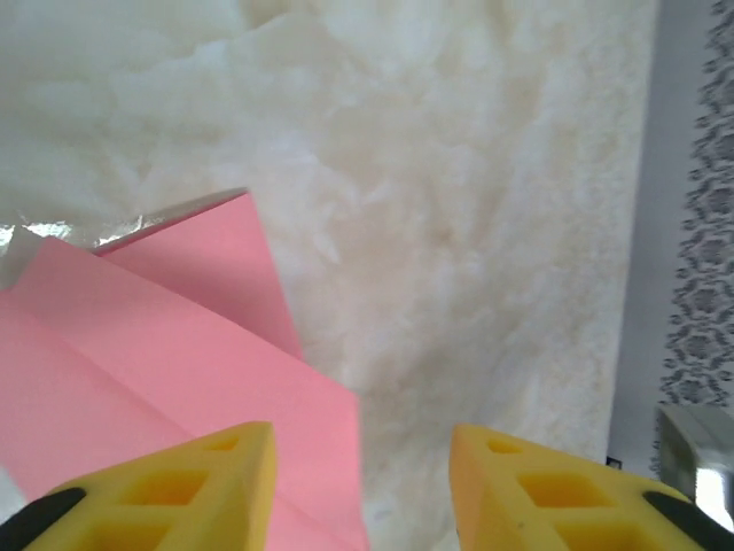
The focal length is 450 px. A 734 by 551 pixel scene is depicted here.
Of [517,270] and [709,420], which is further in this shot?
[517,270]

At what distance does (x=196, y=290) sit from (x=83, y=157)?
0.050 metres

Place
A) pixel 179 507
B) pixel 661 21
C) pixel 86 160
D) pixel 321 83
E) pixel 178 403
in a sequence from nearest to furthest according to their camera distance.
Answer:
pixel 179 507
pixel 86 160
pixel 178 403
pixel 321 83
pixel 661 21

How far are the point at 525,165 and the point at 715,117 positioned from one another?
370 mm

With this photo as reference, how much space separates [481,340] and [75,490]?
0.255 m

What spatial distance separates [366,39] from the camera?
0.601 ft

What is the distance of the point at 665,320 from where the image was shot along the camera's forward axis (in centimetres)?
56.7

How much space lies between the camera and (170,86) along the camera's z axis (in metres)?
0.131

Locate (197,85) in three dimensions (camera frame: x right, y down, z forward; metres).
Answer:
(-0.049, -0.059, 0.137)

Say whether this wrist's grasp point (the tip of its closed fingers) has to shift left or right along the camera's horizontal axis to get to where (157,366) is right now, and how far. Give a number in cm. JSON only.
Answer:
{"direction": "left", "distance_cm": 6.3}

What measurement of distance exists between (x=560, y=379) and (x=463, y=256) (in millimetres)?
219

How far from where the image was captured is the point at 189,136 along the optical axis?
0.450 feet

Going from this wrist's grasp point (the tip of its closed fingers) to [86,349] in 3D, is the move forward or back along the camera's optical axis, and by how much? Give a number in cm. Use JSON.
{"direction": "forward", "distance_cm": 3.1}

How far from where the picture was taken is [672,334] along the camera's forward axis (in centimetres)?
56.5

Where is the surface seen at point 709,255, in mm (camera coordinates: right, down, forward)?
(414, -28, 528)

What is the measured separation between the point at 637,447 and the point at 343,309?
61.2 centimetres

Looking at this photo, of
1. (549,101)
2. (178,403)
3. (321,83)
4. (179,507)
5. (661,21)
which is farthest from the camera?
(661,21)

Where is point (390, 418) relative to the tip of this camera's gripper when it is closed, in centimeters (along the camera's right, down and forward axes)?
(1.5, 3.7, 13.7)

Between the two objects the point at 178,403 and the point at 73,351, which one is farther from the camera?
the point at 178,403

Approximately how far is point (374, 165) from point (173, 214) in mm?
91

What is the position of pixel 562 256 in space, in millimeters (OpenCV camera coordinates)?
(167, -19, 369)

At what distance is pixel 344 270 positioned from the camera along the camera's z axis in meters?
0.193

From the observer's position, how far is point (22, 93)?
0.107 m

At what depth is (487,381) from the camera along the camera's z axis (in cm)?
30.5

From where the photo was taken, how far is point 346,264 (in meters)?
0.193

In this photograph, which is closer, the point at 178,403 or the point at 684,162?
the point at 178,403

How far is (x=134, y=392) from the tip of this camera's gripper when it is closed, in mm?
81
